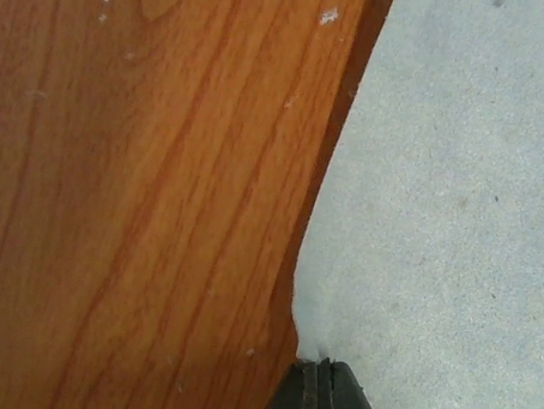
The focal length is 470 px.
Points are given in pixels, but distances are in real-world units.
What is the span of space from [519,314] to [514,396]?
1.8 cm

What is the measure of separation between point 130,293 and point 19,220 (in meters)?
0.027

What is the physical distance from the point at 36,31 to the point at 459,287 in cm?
10.5

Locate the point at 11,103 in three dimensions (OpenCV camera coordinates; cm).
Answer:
(-5.4, -2.1, 10.3)

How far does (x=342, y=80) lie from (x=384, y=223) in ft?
0.105

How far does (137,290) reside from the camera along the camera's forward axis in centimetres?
9.9

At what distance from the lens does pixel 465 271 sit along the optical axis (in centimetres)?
9.7

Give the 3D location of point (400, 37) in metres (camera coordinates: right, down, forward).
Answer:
(0.028, -0.036, 0.101)

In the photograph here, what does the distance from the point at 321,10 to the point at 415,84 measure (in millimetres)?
26

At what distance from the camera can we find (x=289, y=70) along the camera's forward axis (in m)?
0.102

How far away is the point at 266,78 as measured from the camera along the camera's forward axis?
0.333ft

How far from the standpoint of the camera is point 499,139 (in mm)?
98

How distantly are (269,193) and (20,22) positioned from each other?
6.4cm

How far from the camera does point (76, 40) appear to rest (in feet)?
0.340

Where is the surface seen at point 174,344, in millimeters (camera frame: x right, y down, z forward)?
(-20, 29, 98)

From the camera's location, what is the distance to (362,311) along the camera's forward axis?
97mm

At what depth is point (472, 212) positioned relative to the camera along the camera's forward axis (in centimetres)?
9.7

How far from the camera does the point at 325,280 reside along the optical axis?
98mm
